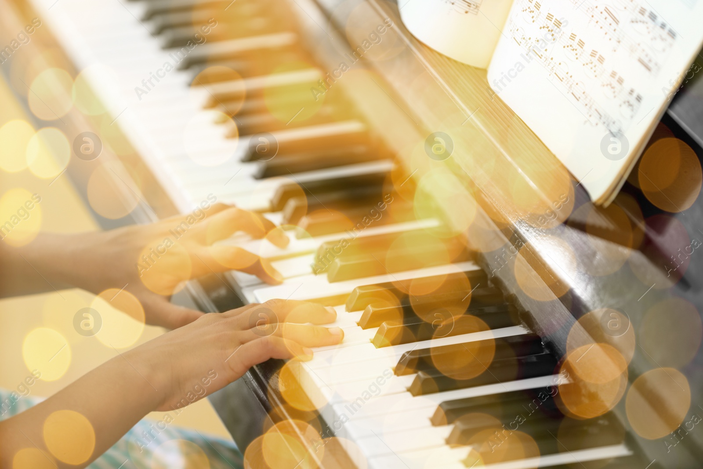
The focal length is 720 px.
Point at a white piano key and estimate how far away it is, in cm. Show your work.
Pixel: (346, 286)
Edges: (245, 288), (477, 265)
Size in pixels = √((477 − 245)² + (288 − 265)²) = 233 px
Actual size ≈ 14.5 cm
Depth = focal length × actual size / size in pixels = 720 × 14.5 / 233 = 44.8 cm
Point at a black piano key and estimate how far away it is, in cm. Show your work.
Pixel: (487, 377)
Edges: (408, 388), (556, 363)
Size in pixels = √((556 − 408)² + (388 − 363)²) = 150 px
Actual size ≈ 8.2 cm
Depth = focal length × actual size / size in pixels = 720 × 8.2 / 150 = 39.4 cm
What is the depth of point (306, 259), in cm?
46.7
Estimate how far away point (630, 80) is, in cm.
33.8
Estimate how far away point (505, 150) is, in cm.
40.6
